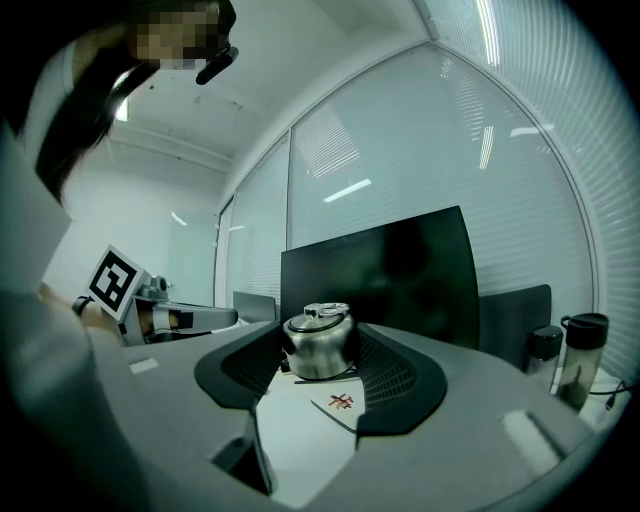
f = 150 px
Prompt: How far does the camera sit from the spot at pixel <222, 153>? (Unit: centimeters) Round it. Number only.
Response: 234

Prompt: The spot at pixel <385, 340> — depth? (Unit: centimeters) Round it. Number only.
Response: 6

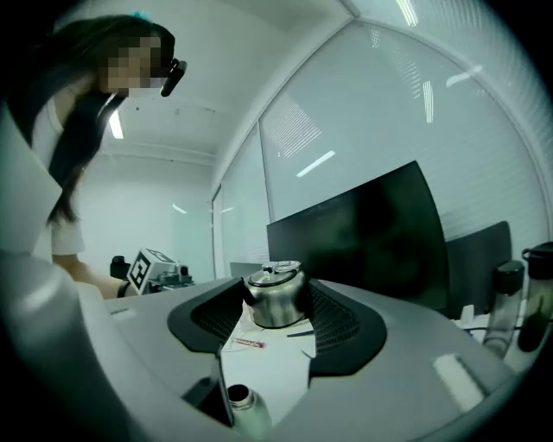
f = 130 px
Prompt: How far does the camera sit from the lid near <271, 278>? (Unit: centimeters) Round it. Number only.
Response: 9

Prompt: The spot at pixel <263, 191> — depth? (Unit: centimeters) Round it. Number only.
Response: 100

